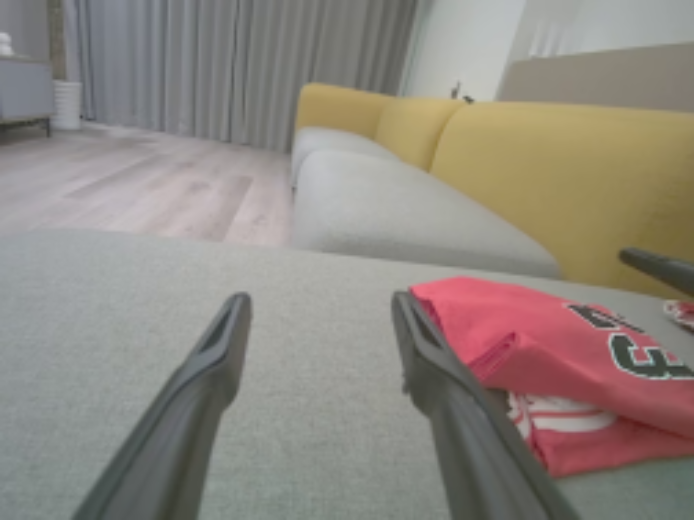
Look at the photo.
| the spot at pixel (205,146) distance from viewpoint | 3.09 m. |
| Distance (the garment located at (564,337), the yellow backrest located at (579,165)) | 0.73 m. |
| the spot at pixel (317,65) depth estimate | 3.40 m. |
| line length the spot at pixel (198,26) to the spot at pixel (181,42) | 0.21 m. |
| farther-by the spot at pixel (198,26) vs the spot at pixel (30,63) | 1.11 m. |
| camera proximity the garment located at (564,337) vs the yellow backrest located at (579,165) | The garment. |
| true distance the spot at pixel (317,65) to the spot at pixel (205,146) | 1.33 m. |
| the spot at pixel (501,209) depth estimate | 1.12 m. |
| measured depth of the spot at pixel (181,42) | 3.13 m. |
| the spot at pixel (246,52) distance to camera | 3.25 m. |
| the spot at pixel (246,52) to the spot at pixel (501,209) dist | 3.11 m. |
